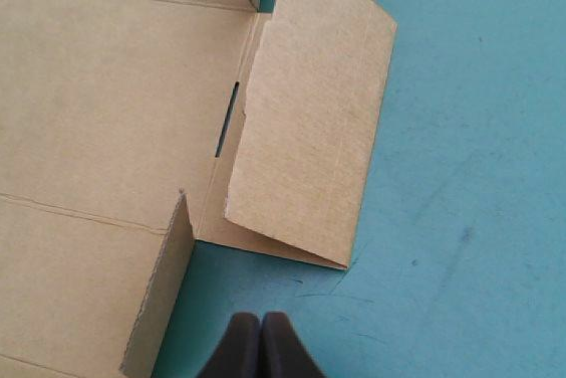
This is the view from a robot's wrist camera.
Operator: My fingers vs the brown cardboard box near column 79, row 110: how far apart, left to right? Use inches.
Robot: Left 5.2 inches
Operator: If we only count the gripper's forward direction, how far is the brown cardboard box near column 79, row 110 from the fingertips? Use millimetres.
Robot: 273 millimetres
